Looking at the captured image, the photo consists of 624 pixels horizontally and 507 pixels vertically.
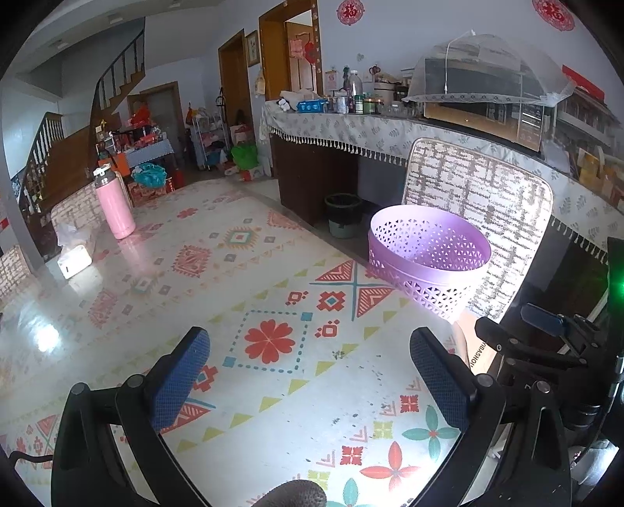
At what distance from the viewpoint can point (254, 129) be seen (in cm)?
282.1

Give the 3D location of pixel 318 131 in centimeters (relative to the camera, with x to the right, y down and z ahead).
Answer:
(4.4, -73.1, 122.6)

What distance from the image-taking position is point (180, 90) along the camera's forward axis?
10.835ft

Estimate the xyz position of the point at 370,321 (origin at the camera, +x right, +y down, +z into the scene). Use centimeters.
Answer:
(6.5, 6.7, 25.0)

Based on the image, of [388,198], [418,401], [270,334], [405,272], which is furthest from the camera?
[388,198]

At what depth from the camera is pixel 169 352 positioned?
0.225m

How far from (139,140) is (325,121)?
249.3cm

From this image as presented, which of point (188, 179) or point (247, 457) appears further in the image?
point (188, 179)

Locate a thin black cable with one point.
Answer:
(27, 457)

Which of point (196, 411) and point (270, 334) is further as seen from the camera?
point (270, 334)

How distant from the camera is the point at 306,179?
158.3 centimetres

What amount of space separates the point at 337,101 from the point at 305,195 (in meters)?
0.748

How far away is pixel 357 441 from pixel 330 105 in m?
1.488

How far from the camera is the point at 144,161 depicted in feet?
7.068

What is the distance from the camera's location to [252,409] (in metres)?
0.179

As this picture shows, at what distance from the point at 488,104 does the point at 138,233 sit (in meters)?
1.169

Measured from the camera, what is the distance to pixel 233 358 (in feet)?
0.727

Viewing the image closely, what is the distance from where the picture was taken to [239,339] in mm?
241
